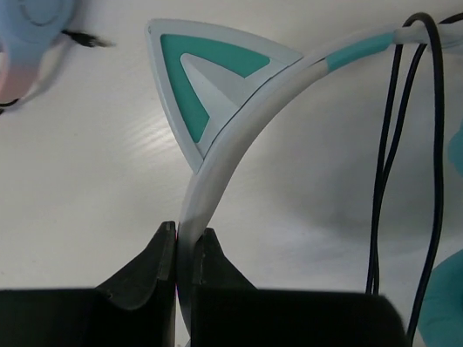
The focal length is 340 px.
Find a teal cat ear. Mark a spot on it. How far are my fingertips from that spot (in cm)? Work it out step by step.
Where the fingertips would meet: pixel (189, 232), depth ≈ 14.9 cm
Teal cat ear: pixel (209, 68), depth ≈ 11.5 cm
Ahead = object depth − fingertip depth = 11.5 − 14.9 = -3.4 cm
Right of the fingertips ≈ 0.8 cm
Down from the fingertips ≈ -5.9 cm
Total distance = √(ahead² + right² + down²) = √((-3.4)² + 0.8² + (-5.9)²) = 6.9 cm
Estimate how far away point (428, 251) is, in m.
0.23
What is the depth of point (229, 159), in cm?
12.1
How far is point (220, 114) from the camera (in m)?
0.12
